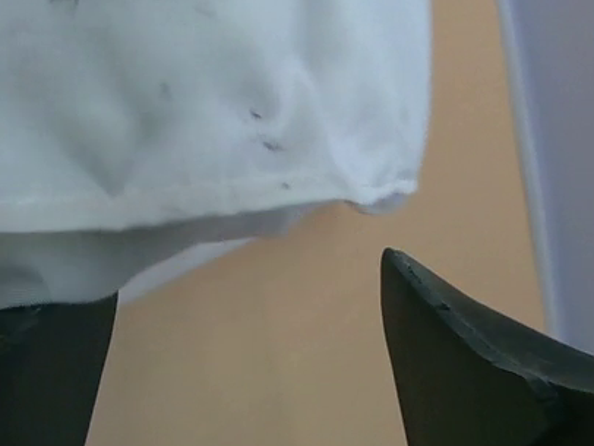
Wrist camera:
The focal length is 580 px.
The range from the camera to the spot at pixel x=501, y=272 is 0.472 m.
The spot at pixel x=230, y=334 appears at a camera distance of 0.294 m.
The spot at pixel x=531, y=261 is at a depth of 0.508 m.
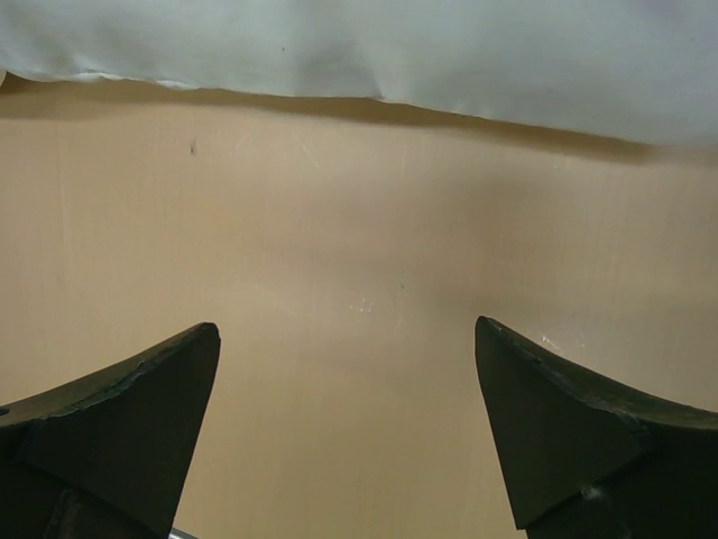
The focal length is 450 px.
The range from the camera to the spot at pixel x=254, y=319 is 0.326 m.
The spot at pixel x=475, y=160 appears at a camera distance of 0.255 m.
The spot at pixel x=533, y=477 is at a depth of 0.100 m.
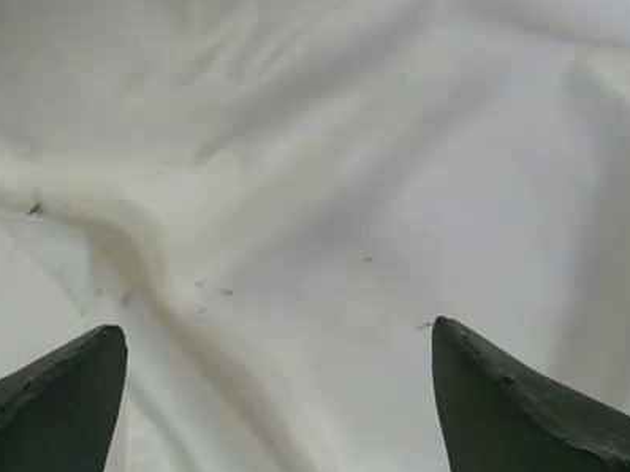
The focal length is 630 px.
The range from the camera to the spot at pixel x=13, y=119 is 0.221 m.
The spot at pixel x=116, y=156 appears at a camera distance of 0.223 m.
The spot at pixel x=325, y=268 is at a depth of 0.234 m.
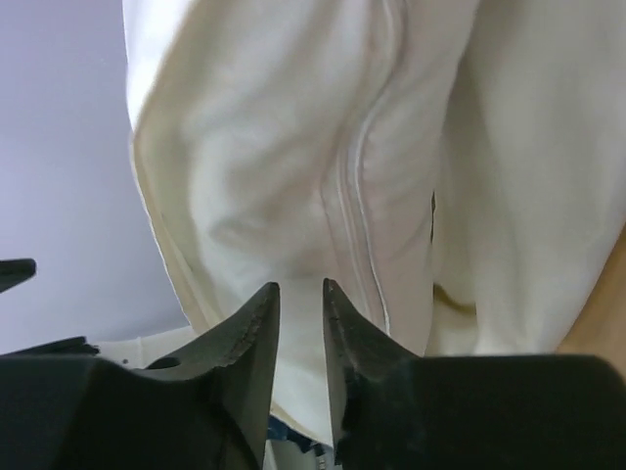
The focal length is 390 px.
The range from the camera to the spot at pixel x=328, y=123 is 0.139 m.
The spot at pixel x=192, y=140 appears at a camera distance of 0.149 m.
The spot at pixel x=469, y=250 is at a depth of 0.202 m.
